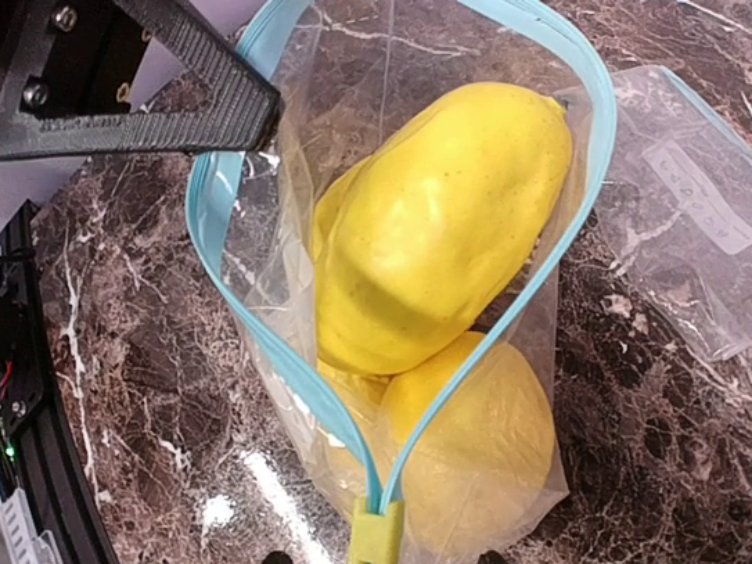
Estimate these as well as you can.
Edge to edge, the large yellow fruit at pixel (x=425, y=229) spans 2.3 inches.
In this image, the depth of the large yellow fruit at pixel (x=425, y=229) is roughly 5.0 inches.
